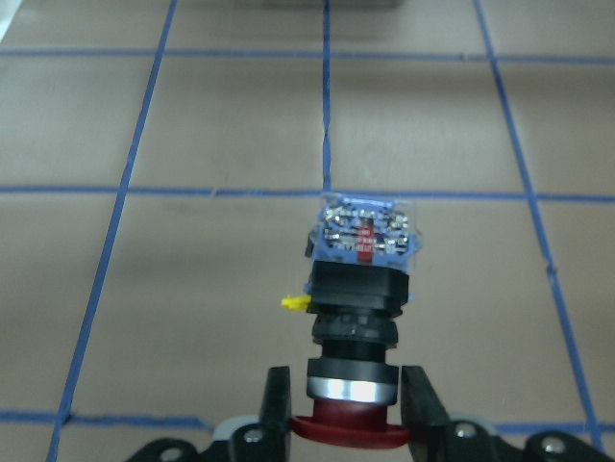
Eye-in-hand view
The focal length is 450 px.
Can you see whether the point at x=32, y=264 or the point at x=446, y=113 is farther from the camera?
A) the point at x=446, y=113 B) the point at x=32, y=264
A
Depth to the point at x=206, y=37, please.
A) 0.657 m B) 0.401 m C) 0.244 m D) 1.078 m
A
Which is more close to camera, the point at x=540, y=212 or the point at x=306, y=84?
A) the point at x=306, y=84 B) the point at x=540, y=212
B
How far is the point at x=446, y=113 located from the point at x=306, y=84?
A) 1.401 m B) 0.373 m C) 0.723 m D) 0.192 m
D
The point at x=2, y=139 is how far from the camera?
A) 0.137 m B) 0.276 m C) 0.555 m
C
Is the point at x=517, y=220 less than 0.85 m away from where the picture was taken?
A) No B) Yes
B
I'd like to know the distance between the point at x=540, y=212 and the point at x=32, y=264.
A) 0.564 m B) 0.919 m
A
